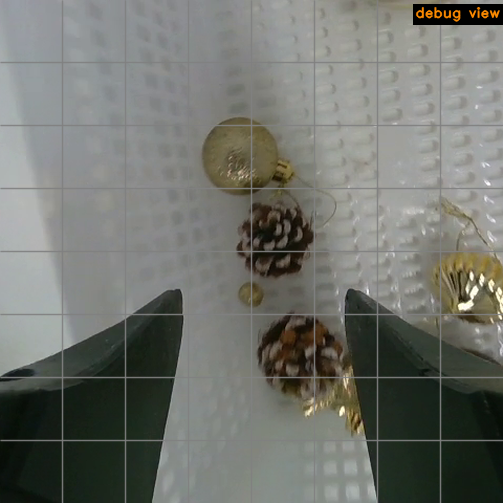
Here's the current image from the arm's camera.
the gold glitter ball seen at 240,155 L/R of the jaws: left
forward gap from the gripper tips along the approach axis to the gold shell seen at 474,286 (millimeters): 27
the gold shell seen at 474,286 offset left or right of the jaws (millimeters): right by 99
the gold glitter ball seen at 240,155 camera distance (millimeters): 193
